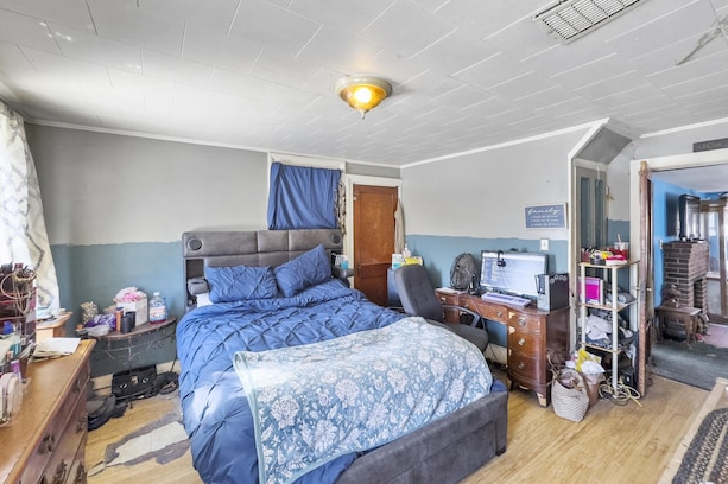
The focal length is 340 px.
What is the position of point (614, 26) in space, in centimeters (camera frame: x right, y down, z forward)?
(115, -99, 157)

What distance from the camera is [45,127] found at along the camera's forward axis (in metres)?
2.97

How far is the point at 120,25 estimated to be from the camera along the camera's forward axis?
1.56 m

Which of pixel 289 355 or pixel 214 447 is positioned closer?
pixel 214 447

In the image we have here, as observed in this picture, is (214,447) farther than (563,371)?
No

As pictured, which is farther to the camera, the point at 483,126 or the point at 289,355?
the point at 483,126

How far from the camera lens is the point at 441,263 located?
180 inches

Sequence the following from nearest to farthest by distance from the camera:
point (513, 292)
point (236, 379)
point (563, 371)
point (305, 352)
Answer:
point (236, 379), point (305, 352), point (563, 371), point (513, 292)

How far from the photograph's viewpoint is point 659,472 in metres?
2.08

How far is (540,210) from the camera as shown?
3.45 m

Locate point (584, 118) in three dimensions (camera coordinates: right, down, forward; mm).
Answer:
(1857, -1042, 2867)

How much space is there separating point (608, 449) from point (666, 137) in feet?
9.17

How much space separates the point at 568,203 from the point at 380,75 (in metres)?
2.24

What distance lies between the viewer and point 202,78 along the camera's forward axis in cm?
212

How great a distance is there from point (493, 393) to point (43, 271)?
3.53 metres

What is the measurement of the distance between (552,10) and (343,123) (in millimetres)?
1878

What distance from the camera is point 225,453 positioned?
4.81 ft

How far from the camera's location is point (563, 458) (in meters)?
2.25

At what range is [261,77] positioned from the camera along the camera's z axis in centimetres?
211

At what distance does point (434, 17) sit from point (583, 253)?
2733mm

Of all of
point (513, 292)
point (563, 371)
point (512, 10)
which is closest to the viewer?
point (512, 10)

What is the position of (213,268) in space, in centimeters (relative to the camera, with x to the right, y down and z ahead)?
(-153, 27, 345)

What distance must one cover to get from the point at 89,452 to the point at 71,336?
118 cm
